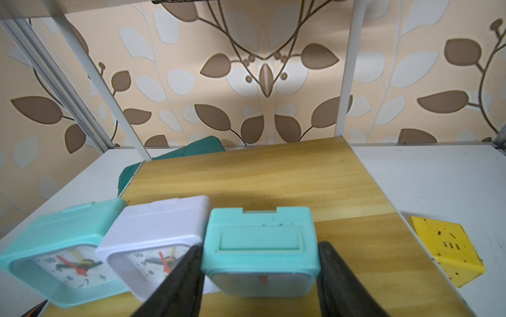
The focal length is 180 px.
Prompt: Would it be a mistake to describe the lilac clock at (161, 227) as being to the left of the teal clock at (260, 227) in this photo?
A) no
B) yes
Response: A

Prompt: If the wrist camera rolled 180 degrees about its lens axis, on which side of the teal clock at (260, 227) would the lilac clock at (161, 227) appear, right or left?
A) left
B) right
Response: B

